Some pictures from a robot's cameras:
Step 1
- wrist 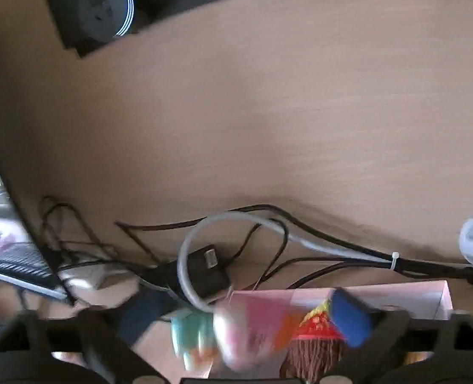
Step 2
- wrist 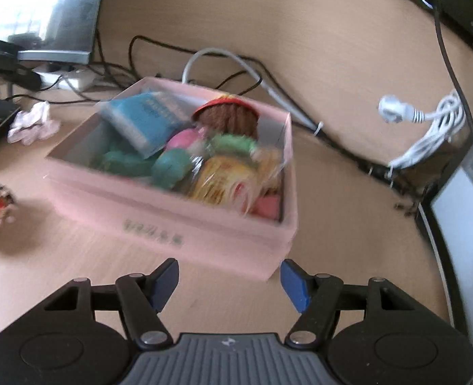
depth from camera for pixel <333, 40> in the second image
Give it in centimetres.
The depth is 30.5 cm.

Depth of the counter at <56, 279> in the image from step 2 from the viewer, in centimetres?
I'd estimate 16.0 cm.

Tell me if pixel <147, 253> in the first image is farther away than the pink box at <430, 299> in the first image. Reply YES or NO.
YES.

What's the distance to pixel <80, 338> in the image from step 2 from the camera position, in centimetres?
Depth: 4.7 cm.

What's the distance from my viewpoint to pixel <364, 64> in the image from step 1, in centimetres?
Somewhere near 21.8 cm.

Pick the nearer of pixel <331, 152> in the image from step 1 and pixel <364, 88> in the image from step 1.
Pixel <364, 88> in the image from step 1 is in front.

